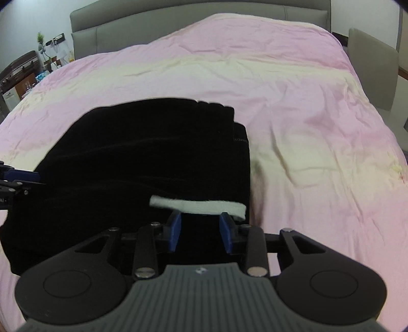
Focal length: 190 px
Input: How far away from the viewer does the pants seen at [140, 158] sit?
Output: Its depth is about 18 centimeters.
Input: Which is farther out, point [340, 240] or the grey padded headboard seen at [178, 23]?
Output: Probably the grey padded headboard seen at [178, 23].
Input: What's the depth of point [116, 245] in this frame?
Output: That's 7 centimeters.
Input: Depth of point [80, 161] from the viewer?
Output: Maybe 19 centimeters.
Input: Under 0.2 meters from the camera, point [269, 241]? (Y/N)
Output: Y
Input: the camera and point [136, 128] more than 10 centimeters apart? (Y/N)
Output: Y
